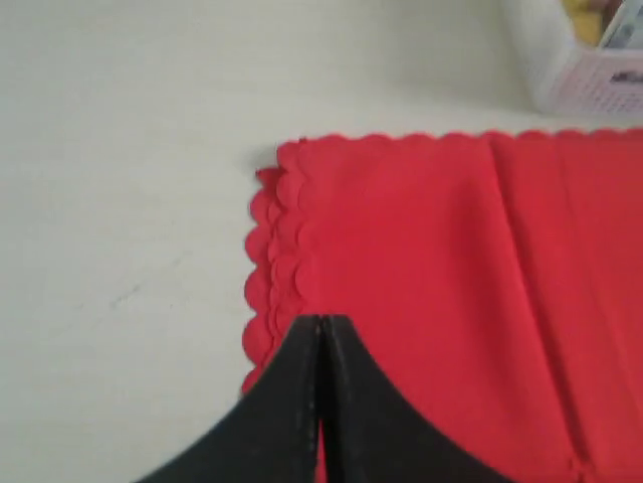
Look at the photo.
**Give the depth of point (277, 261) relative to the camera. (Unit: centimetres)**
36.5

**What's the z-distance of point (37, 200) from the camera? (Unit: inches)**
15.5

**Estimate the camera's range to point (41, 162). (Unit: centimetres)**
41.1

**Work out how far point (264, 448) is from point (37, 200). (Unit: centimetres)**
39.4

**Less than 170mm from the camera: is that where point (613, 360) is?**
No.

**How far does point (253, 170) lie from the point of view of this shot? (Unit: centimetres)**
41.4

